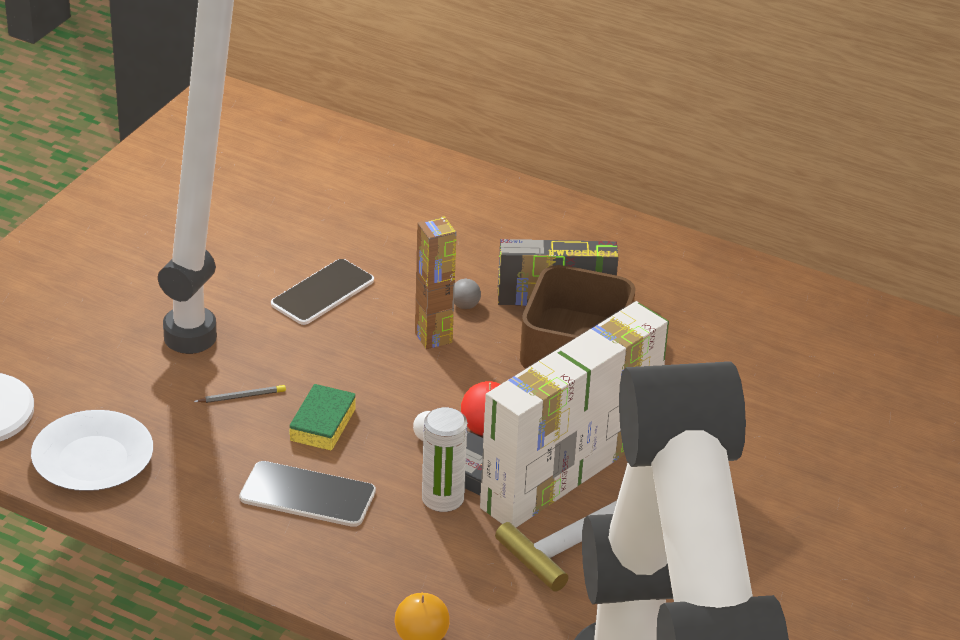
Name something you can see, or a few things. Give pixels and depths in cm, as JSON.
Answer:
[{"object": "phone", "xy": [322, 291], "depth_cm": 313.6}, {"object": "box", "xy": [435, 282], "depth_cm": 299.0}]

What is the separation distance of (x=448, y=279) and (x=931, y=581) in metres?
0.749

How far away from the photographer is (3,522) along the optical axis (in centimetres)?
386.7

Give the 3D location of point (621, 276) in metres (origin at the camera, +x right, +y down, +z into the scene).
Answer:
(0.202, -0.062, 3.203)

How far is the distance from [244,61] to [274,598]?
1.154 meters

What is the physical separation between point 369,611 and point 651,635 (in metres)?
0.358

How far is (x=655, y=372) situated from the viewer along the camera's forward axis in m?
2.183

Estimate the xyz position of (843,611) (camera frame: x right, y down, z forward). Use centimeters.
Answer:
(43.7, 35.1, 269.3)

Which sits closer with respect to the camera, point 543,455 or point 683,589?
point 683,589

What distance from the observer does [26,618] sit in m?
3.691

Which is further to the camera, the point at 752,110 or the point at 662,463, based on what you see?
the point at 752,110

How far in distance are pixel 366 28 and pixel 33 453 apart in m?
0.915

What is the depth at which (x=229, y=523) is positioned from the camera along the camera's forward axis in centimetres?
277.4

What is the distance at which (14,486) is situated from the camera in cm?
281.2

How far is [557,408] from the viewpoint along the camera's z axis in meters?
2.722

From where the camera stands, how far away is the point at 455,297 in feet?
10.194

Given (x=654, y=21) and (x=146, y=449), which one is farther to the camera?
(x=654, y=21)

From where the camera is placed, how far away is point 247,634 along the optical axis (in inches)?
144.92
